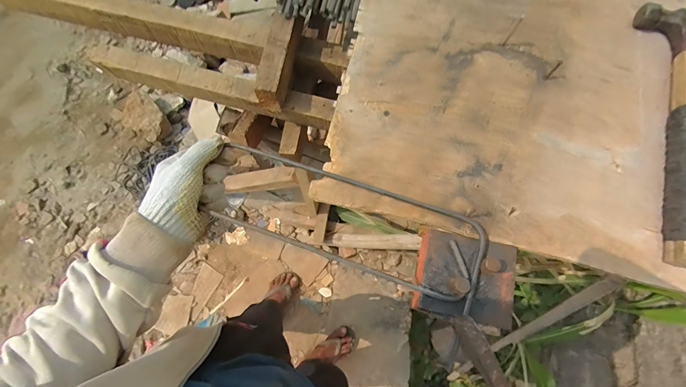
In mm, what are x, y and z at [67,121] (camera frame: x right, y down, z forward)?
(-1261, -327, 1507)

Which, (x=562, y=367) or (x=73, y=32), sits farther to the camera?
(x=73, y=32)

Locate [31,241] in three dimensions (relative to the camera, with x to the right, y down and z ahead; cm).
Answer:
(-129.7, 20.0, 137.2)

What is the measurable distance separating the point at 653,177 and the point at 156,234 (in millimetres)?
568

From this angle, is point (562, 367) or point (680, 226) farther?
point (562, 367)

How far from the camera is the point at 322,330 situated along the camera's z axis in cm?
130.3

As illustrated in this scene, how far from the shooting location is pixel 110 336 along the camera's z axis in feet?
1.058

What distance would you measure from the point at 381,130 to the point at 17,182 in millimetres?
1709

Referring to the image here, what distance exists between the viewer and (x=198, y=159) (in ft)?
1.264

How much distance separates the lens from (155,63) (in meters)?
0.536

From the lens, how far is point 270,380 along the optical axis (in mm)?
449

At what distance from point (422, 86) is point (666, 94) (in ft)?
1.011

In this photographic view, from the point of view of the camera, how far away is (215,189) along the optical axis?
40.9 cm

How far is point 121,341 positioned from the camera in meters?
0.330

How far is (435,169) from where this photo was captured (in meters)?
0.406

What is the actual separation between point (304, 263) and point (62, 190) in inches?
42.79

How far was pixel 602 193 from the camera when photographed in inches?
15.17

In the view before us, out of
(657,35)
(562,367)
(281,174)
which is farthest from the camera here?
(562,367)

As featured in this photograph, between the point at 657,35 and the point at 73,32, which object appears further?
the point at 73,32

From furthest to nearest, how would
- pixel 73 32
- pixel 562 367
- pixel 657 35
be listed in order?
1. pixel 73 32
2. pixel 562 367
3. pixel 657 35

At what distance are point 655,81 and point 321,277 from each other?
115.5cm

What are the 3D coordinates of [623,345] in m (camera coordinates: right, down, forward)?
(0.928, 0.502, 1.077)

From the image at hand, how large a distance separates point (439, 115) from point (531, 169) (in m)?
0.130
